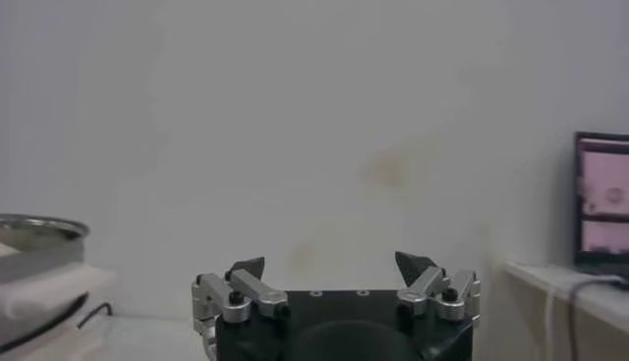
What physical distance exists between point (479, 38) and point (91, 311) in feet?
3.02

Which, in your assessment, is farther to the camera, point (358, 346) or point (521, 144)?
point (521, 144)

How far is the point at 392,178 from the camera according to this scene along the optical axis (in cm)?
63.4

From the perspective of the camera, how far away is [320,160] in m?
0.63

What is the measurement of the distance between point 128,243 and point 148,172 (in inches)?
5.73

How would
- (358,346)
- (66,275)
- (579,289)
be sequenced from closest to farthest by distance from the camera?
(358,346) → (66,275) → (579,289)

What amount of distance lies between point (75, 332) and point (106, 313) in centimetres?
37.7

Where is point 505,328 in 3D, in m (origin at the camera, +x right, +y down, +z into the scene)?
(0.376, 0.283, 0.640)

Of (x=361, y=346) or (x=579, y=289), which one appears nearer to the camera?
(x=361, y=346)

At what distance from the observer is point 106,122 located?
24.99 inches

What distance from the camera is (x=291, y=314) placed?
150 mm

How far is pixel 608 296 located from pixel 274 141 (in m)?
0.57

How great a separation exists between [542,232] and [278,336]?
2.251 feet

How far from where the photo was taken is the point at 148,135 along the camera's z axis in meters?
0.64

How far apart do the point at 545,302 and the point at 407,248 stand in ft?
0.86

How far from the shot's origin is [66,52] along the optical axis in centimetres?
63.4

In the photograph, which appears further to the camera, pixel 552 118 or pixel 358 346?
pixel 552 118

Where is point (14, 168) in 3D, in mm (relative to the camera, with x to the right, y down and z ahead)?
(-594, -36, 629)

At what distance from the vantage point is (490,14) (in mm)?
630

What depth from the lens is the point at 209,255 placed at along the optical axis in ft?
2.07

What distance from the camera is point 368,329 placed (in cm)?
13.5

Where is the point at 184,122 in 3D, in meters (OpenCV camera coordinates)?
(-0.260, -0.126, 0.633)

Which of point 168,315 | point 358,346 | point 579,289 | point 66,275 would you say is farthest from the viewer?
point 168,315
